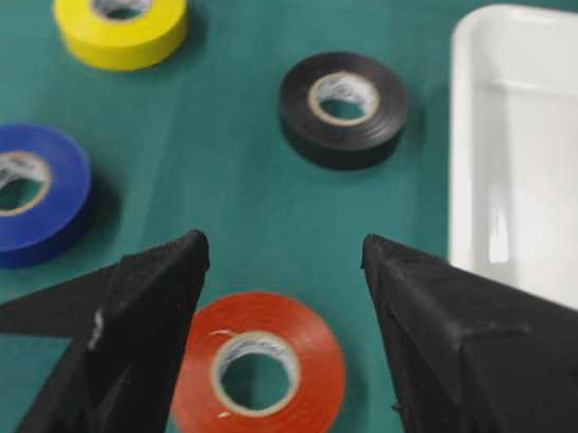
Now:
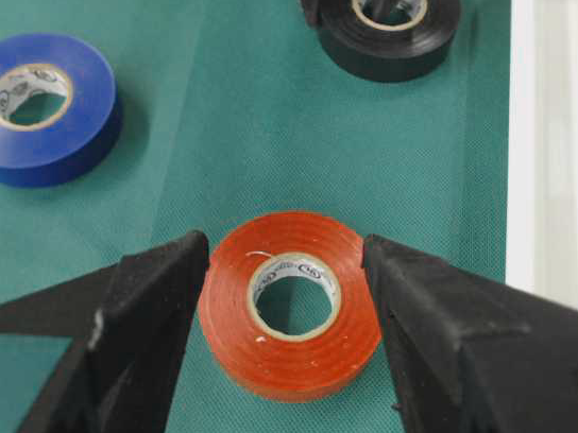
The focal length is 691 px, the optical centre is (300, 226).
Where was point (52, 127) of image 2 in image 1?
[29, 213]
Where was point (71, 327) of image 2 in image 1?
on the gripper
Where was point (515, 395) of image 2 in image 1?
on the gripper
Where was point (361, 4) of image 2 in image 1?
[319, 99]
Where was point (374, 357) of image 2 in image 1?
[330, 431]
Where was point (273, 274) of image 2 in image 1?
[236, 351]
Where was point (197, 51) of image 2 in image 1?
[167, 140]
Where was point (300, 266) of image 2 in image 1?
[262, 344]
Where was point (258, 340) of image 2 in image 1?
[222, 415]
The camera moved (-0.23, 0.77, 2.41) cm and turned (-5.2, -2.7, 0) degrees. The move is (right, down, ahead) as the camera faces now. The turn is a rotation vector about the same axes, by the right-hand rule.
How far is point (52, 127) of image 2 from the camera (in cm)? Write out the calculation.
In image 1: (29, 213)
Lens distortion: small
With the camera's turn undone = (29, 213) rotated by (5.2, 2.7, 0) degrees = (64, 151)
Shift in y = 151 − 127 = 24 px
Pixels from centre = 151 − 226 = -75 px
Depth = (focal length × move down − pixels from centre × move ahead) ÷ shift = (691 × 0.77 − (-75) × 2.41) ÷ 24 = (532.07 − (-180.75)) ÷ 24 = 712.82 ÷ 24 = 29.7 cm
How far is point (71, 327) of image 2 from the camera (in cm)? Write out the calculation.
In image 1: it moves with the camera, so can't triangulate
Depth by eye ≈ 9.1 cm
